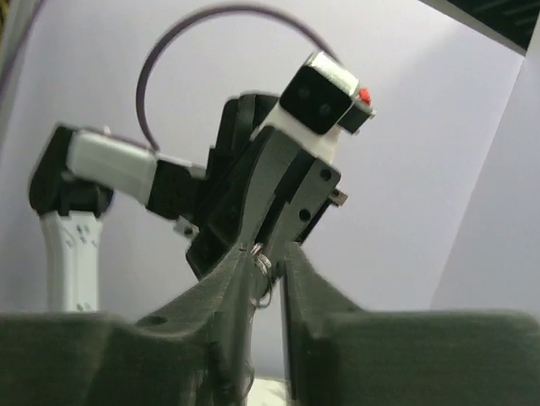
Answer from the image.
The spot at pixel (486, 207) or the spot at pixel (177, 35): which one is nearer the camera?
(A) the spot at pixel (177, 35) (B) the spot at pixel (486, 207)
A
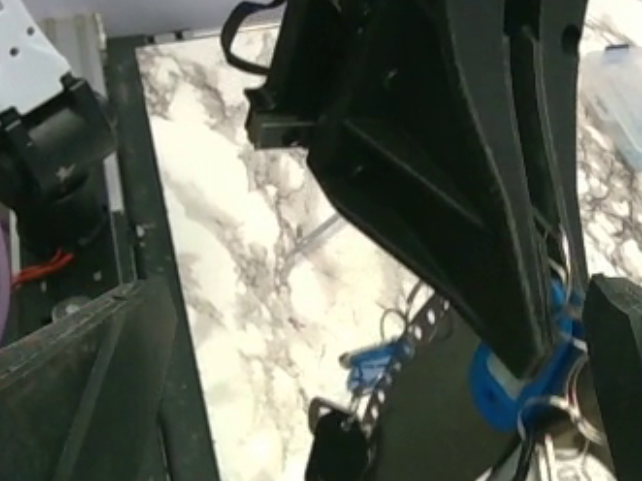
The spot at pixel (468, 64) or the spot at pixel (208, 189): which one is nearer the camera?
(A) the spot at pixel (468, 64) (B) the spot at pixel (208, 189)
A
